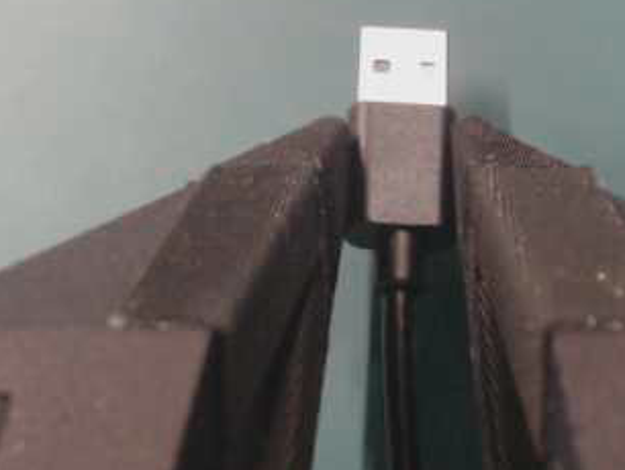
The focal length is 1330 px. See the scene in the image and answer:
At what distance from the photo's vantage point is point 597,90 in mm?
170

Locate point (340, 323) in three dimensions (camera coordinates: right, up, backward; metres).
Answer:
(0.003, -0.011, -0.164)

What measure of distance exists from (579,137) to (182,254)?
7.9 centimetres

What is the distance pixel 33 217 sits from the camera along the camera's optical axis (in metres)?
0.179

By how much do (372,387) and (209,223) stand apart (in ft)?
0.173

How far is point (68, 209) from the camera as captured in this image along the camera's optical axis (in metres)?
0.178

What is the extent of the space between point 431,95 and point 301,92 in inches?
0.84

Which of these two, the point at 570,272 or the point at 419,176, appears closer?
the point at 570,272

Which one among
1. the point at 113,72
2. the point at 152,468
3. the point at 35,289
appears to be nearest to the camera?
the point at 152,468

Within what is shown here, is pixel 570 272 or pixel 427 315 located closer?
pixel 570 272

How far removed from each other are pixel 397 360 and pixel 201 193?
0.051 metres

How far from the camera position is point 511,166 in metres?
0.128

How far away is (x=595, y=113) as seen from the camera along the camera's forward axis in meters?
0.168

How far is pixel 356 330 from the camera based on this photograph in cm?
16.1

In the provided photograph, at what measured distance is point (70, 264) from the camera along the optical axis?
101 millimetres

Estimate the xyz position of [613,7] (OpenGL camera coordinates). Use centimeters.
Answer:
(4.0, 3.1, -17.5)

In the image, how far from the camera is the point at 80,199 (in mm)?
178

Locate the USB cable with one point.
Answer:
(403, 168)
